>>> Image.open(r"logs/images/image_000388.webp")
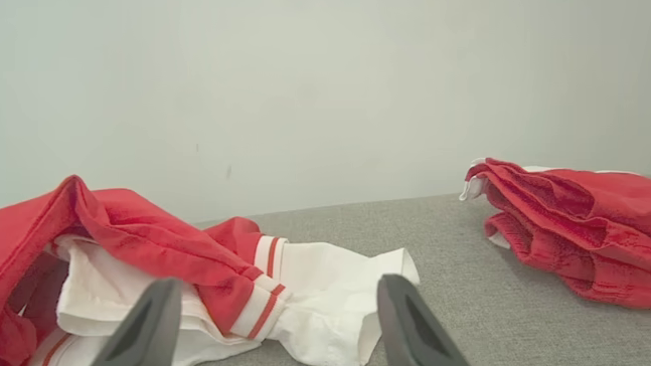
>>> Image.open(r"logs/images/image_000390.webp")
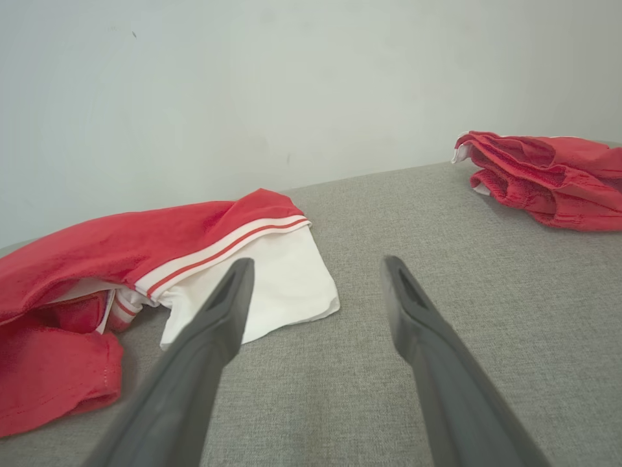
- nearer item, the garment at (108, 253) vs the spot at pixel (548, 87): The garment at (108, 253).
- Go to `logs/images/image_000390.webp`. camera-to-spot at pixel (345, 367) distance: 7.1 inches.
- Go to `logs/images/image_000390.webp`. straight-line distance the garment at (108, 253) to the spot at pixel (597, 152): 14.1 inches.
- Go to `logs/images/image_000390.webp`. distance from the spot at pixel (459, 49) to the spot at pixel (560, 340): 18.9 inches.
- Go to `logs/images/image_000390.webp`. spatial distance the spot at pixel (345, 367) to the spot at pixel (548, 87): 22.4 inches.
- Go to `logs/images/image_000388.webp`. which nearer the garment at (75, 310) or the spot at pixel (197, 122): The garment at (75, 310).
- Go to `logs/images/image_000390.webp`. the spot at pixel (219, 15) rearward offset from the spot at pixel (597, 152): 11.4 inches.
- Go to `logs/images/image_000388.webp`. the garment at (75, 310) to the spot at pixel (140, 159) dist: 17.2 inches.
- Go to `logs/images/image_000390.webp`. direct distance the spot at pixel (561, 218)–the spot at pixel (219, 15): 21.0 inches.
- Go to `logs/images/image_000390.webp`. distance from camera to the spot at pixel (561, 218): 8.7 inches.
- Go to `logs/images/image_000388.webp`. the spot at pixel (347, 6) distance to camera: 22.6 inches.
